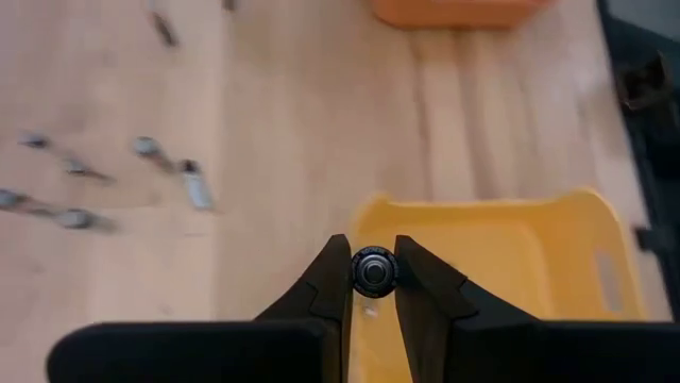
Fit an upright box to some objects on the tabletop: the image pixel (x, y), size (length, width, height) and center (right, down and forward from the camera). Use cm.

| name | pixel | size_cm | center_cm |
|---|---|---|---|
| metal screw | [70, 218] | [4.6, 1.4, 4.9] | [-19.9, 1.8, 25.0] |
| metal screw | [146, 147] | [1.4, 1.3, 4.9] | [-14.5, -2.8, 27.0] |

